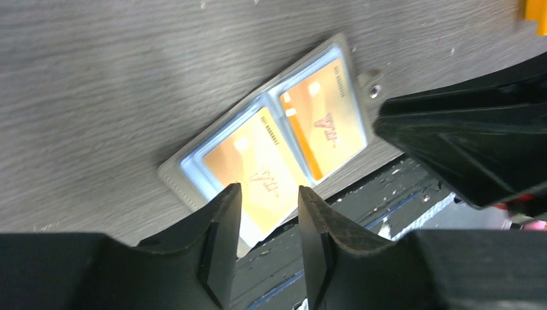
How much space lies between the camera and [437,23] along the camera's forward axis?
27.5cm

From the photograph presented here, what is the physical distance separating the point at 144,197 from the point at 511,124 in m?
0.200

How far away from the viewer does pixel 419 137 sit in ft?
0.538

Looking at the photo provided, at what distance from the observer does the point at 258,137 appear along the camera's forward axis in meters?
0.187

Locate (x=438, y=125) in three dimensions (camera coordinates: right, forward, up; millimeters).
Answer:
(91, 152, 17)

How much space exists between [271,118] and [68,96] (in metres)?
0.112

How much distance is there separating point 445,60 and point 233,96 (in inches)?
10.13

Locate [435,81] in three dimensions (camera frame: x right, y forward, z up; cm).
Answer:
(17.9, 30.5, 8.2)

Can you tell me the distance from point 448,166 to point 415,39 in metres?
0.154

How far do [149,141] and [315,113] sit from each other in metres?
0.115

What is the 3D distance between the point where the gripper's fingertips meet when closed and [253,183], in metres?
0.049

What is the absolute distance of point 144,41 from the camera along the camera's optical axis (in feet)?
0.470

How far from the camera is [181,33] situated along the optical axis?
15.2 centimetres

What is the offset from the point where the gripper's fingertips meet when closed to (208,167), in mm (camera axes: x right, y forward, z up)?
(-38, 26, 11)

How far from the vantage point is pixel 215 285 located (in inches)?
3.35

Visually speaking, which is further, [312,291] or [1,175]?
[1,175]

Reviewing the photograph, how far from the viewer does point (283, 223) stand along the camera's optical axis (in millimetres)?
244

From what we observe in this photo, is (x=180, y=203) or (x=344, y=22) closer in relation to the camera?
(x=180, y=203)

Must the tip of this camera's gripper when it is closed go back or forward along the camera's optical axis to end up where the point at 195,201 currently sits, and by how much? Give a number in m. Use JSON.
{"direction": "forward", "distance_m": 0.036}

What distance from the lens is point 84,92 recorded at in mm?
136

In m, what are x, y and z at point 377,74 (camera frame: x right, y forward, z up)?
(0.094, 0.250, 0.073)

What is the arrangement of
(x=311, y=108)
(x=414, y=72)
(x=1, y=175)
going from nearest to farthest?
(x=1, y=175), (x=311, y=108), (x=414, y=72)

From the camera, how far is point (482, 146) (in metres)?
0.151

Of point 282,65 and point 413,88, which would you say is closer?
point 282,65

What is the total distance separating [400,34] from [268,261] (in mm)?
236

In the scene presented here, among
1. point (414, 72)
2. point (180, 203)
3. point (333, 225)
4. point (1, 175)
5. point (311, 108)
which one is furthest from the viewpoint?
point (414, 72)

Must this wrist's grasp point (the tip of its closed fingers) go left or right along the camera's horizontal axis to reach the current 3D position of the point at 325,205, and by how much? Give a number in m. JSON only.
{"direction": "right", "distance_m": 0.024}
